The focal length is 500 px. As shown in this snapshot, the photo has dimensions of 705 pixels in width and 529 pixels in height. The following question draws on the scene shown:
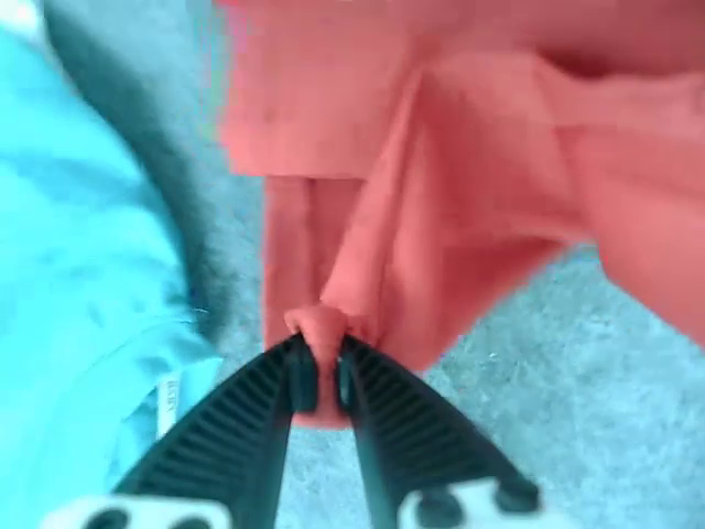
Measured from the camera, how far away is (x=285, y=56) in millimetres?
181

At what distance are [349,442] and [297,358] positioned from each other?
145mm

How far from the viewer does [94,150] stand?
0.563ft

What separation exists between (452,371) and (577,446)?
0.08 m

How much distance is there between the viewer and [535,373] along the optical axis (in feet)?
0.77

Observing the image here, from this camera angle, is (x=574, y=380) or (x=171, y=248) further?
(x=574, y=380)

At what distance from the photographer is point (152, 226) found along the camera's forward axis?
0.18 m

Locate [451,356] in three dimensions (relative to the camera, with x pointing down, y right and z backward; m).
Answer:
(0.042, 0.047, -0.233)

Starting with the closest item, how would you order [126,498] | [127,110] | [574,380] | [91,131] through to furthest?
[126,498], [91,131], [127,110], [574,380]

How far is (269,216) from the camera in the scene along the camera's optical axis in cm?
19.9

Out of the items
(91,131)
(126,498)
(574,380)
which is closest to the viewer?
(126,498)

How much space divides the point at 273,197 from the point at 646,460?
0.22m

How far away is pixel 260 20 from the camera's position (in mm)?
180

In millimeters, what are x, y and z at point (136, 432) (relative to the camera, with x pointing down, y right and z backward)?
(60, -77, -180)

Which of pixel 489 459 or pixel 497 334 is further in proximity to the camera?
pixel 497 334

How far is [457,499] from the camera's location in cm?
7.4

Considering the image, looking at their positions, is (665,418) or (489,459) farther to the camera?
(665,418)

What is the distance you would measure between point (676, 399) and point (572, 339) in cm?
6.3

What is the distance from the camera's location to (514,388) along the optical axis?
23.8 centimetres

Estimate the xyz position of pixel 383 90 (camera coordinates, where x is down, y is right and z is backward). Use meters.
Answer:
(-0.063, 0.012, -0.180)

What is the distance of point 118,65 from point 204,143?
4.3cm

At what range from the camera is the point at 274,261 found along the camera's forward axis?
0.20m

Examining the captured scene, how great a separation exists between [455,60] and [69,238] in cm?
14.7
